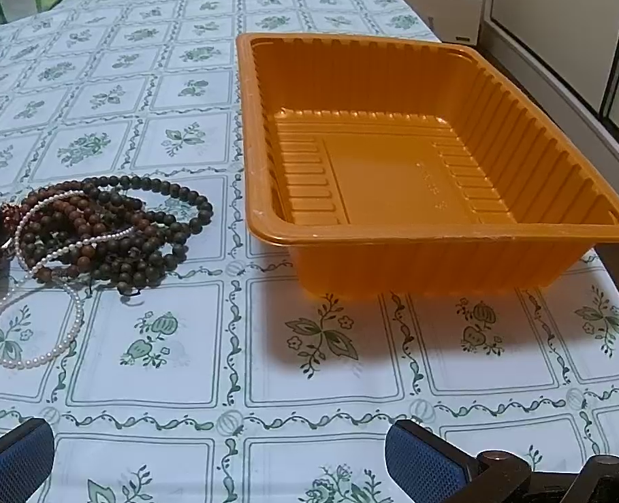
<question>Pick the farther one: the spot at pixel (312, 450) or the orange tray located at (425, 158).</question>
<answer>The orange tray located at (425, 158).</answer>
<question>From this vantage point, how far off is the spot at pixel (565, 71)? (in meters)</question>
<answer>1.460 meters.</answer>
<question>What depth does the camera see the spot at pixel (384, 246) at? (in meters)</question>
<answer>0.230 meters.</answer>
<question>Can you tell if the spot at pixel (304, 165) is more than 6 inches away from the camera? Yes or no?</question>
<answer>Yes.</answer>
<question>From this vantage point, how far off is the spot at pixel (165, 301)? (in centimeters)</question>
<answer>26.7 centimeters.</answer>
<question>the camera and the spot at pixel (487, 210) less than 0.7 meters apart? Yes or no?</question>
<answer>Yes.</answer>
